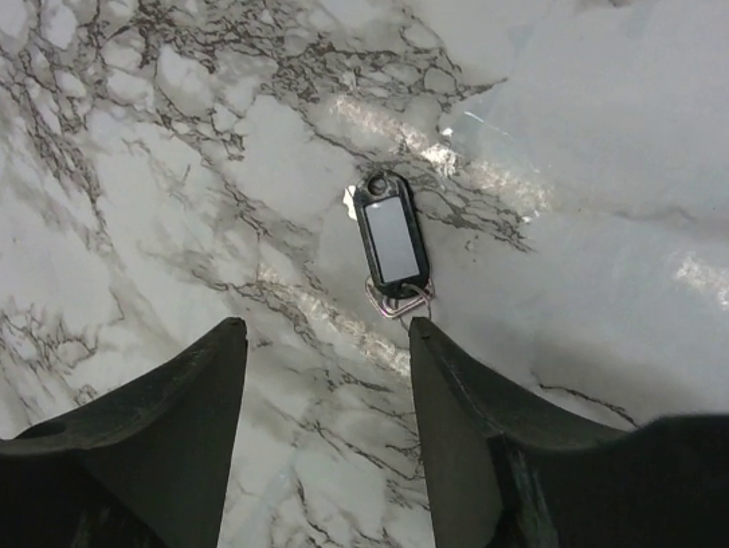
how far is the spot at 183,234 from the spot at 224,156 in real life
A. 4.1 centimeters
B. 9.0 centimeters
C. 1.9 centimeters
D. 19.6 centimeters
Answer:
A
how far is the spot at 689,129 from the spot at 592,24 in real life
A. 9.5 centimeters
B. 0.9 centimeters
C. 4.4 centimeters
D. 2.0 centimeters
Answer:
C
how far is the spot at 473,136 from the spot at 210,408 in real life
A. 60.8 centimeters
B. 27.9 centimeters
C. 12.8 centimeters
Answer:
C
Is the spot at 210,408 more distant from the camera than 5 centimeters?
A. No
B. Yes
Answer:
B
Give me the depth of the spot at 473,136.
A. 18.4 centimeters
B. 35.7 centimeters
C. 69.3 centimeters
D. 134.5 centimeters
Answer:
A
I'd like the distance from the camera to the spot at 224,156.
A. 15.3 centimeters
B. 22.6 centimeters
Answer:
B
